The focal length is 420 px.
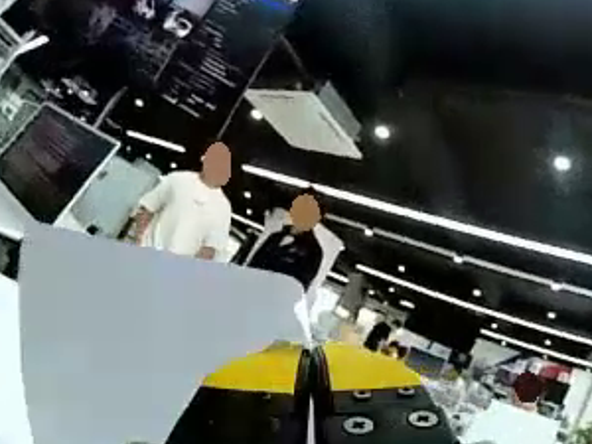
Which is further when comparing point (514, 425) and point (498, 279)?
point (498, 279)

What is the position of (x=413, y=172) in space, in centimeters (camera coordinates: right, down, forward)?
(114.9, -46.7, 394.2)

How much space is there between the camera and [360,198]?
491.5 centimetres

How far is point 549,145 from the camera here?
258.1 centimetres

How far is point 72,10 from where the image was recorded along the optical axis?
2.432 feet

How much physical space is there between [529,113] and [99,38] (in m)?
2.636

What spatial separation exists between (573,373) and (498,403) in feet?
18.219

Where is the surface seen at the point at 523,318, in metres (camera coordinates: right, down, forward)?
(3.461, 1.614, 5.632)

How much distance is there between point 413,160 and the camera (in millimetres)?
3739

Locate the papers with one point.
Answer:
[123,340]

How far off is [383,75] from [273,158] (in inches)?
103.89

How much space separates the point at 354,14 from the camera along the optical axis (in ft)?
8.224

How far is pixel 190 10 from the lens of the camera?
0.761m

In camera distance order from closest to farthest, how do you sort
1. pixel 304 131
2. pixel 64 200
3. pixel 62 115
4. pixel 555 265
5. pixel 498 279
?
pixel 64 200 < pixel 62 115 < pixel 304 131 < pixel 555 265 < pixel 498 279

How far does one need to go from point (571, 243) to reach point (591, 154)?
151.5 cm

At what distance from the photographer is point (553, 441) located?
793 mm

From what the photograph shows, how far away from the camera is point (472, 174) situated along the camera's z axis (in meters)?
3.447

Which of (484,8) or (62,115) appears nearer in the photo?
(62,115)
